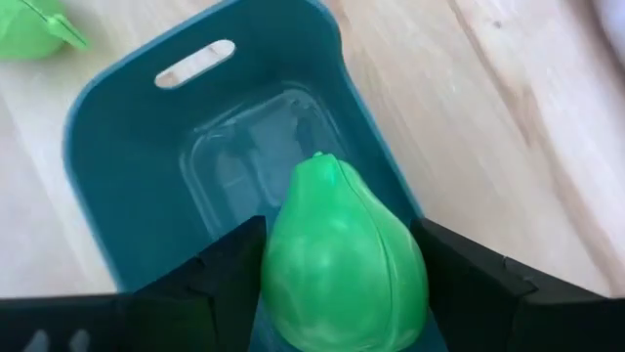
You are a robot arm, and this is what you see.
point (582, 120) distance from viewpoint: 14 centimetres
point (367, 205) distance from viewpoint: 8 centimetres
point (211, 28) distance from viewpoint: 11 centimetres
point (542, 286) distance from viewpoint: 6 centimetres
point (305, 250) distance from viewpoint: 8 centimetres
point (244, 246) distance from viewpoint: 8 centimetres
measured distance point (581, 155) to point (305, 250): 14 centimetres
